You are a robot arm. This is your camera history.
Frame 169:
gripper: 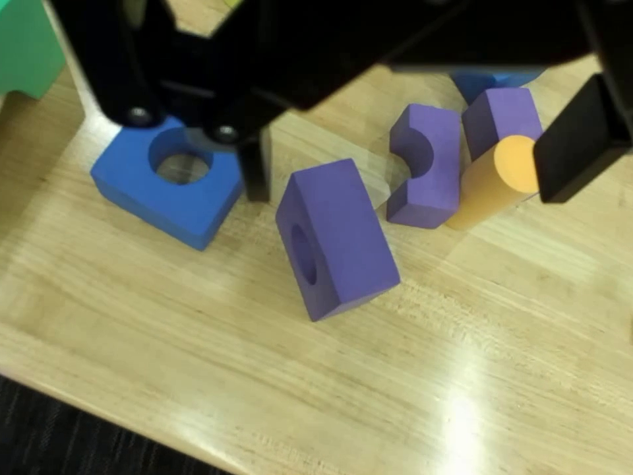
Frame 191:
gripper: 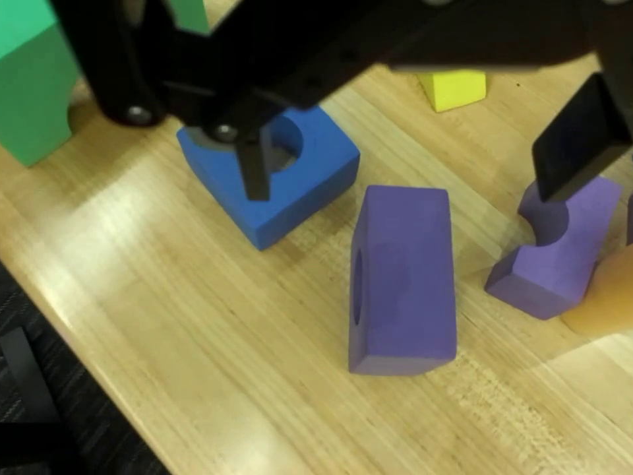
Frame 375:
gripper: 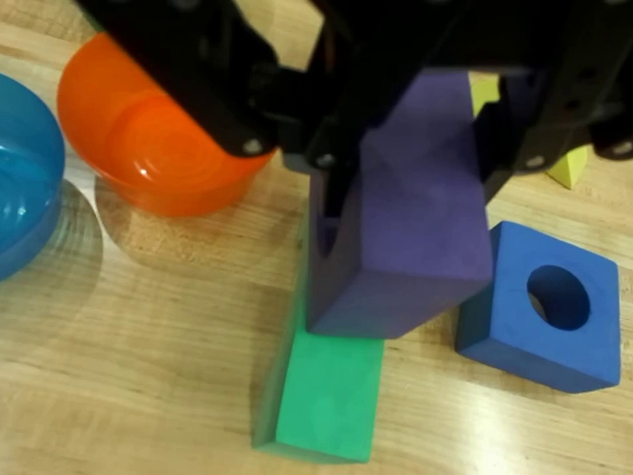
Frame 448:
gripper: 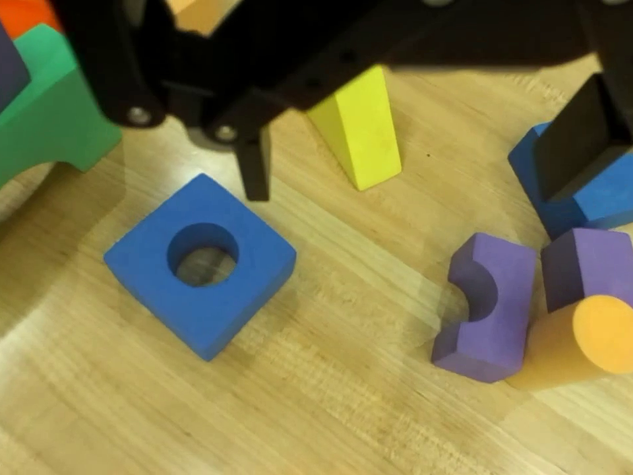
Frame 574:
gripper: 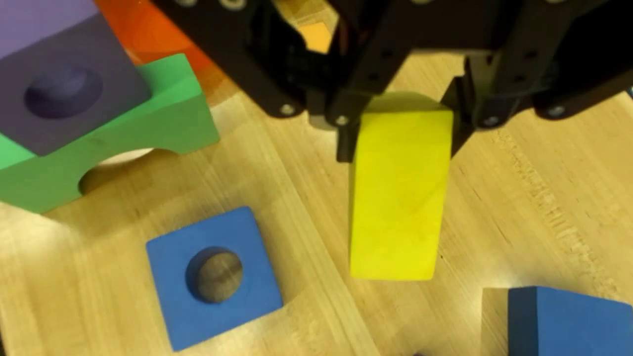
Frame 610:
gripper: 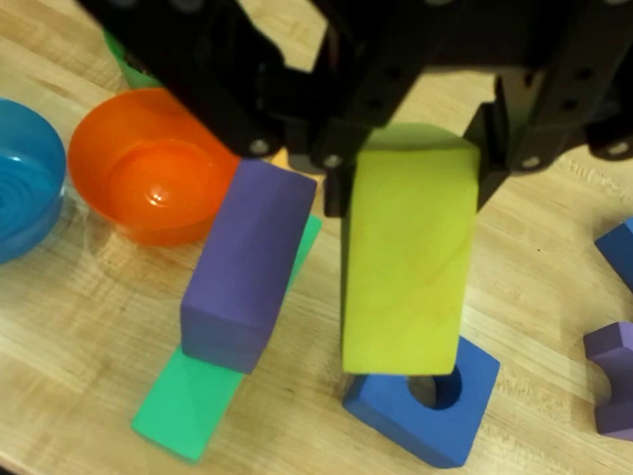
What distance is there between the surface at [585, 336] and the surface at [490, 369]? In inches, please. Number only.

4.6

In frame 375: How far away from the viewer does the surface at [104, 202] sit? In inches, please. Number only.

12.2

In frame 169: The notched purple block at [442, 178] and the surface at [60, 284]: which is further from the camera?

notched purple block at [442, 178]

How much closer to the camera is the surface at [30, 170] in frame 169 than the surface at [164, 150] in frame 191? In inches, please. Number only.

1.7

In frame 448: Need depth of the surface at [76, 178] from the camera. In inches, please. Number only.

9.5

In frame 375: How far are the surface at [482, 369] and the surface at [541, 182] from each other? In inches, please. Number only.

7.0

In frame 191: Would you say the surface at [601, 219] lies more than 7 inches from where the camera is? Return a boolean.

True

